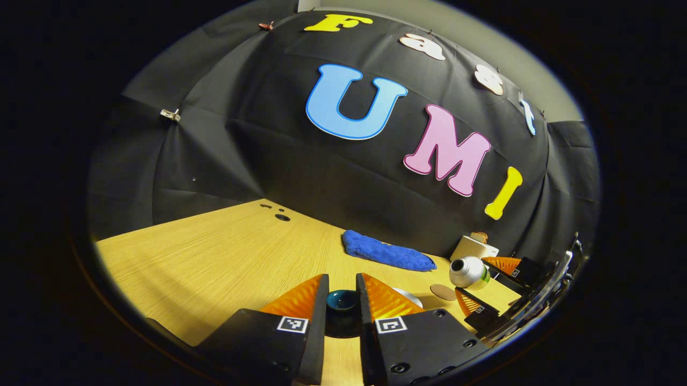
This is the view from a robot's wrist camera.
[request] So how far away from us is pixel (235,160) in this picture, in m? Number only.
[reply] 0.54
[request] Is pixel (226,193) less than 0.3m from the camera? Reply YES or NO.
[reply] NO
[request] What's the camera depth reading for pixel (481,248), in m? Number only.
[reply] 0.51
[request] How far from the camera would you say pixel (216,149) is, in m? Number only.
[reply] 0.48
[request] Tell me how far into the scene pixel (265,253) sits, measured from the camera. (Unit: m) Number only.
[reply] 0.29
